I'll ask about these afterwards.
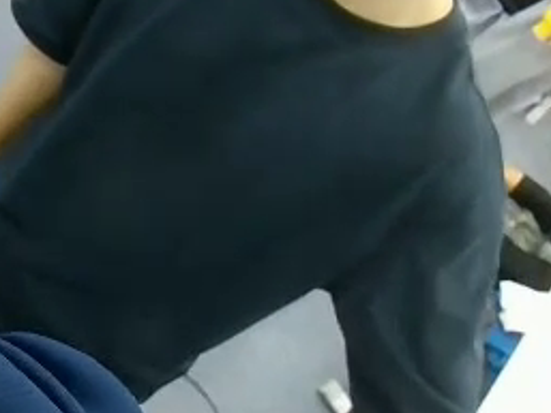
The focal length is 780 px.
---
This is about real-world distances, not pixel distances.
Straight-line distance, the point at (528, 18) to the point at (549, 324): 141.3 cm.
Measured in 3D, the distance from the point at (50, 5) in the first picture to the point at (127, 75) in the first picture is 14.7 cm.
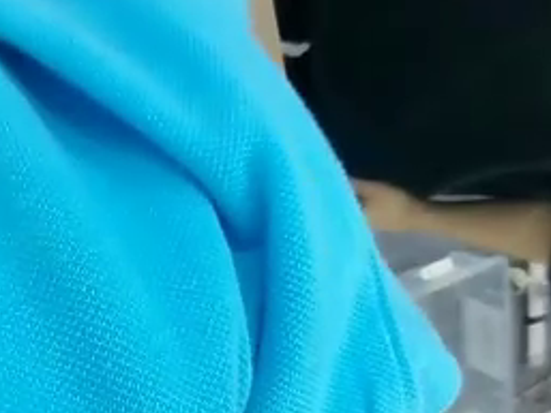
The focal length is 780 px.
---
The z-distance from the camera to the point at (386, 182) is 86.6 cm.
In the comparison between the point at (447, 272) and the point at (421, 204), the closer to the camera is the point at (421, 204).
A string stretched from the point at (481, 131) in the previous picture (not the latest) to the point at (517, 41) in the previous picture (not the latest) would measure 214.6 cm.
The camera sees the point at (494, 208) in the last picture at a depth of 81.0 cm.
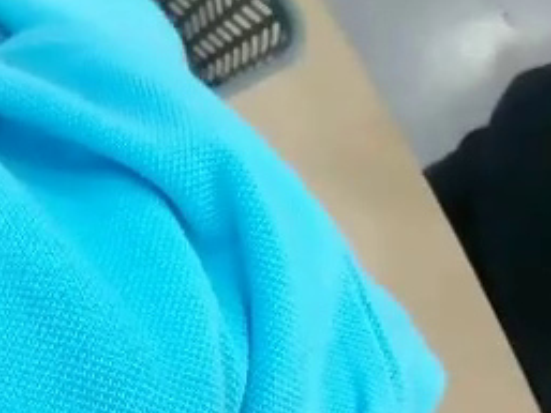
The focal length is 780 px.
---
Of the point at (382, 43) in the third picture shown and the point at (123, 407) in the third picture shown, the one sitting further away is the point at (382, 43) in the third picture shown.
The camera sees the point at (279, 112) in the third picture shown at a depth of 52.3 cm.
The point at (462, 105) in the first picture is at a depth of 56.5 cm.
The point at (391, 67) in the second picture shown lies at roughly 76.8 cm from the camera.
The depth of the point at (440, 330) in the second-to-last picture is 200.5 cm.
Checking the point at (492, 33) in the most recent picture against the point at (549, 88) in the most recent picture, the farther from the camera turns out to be the point at (492, 33) in the most recent picture.
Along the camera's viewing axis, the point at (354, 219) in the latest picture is 53.7 cm out.
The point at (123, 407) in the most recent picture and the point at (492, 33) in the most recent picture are 177.3 cm apart.
